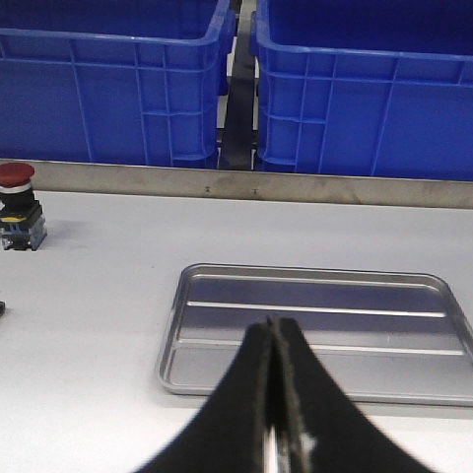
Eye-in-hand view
Prompt: how far is the grey metal tray at pixel (390, 334) in front of gripper along the direction its pointing
Use a full sentence.
Response: The forward distance from the fingertips along the approach axis to the grey metal tray at pixel (390, 334) is 8.7 inches.

Prompt: Relative to the gripper, how far over to the left or right is the grey metal tray at pixel (390, 334)? Use a full sentence.
Response: The TCP must translate sideways to align with the grey metal tray at pixel (390, 334), by 3.7 inches right.

